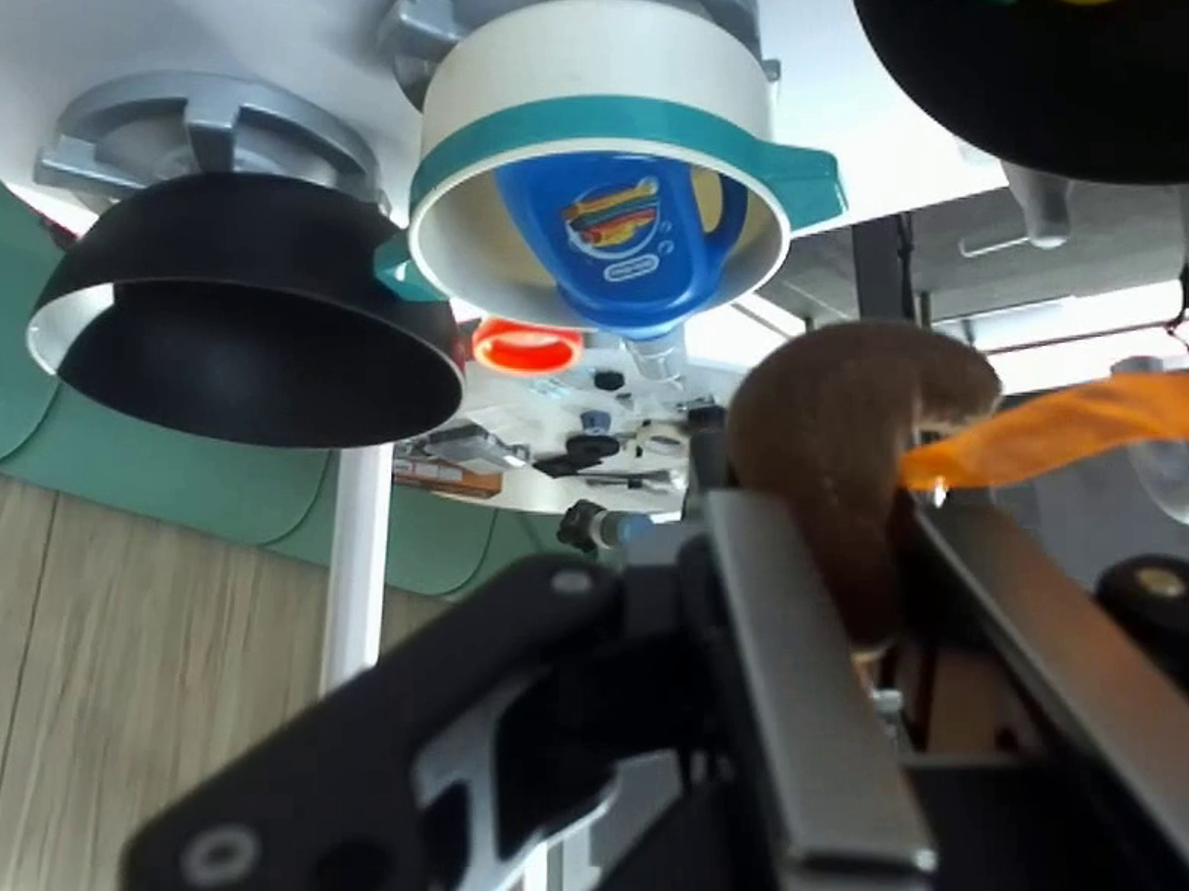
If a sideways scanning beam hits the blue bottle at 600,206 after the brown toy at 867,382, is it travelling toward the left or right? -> left
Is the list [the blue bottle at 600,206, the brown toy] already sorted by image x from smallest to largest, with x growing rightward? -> yes
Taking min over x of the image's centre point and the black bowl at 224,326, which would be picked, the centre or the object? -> the object
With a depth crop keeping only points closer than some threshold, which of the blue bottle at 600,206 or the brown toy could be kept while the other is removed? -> the brown toy
